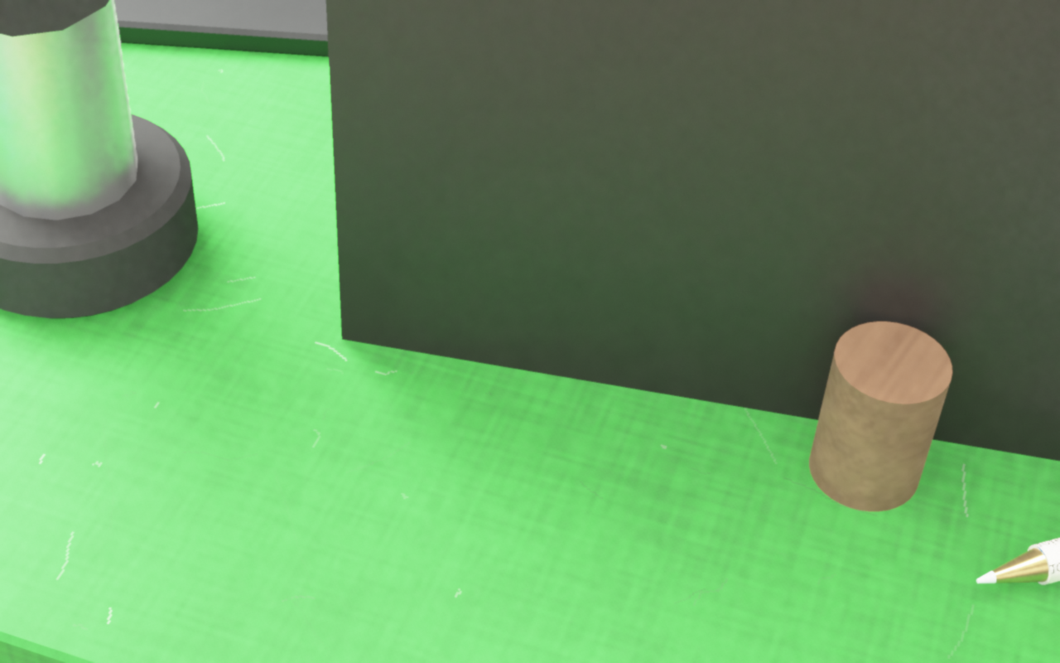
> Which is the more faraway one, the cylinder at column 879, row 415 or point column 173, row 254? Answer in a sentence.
Looking at the cylinder at column 879, row 415 and point column 173, row 254, the one further back is point column 173, row 254.
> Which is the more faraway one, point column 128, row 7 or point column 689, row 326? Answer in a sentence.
Looking at point column 128, row 7 and point column 689, row 326, the one further back is point column 128, row 7.
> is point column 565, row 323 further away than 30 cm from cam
Yes
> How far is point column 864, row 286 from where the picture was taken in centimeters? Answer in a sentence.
The distance from the camera to point column 864, row 286 is 56.0 cm.
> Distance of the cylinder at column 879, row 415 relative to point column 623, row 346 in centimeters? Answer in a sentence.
As the crow flies, point column 623, row 346 to the cylinder at column 879, row 415 is 10.0 cm.
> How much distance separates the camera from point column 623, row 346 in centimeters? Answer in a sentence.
From the lens, point column 623, row 346 is about 60.0 cm away.
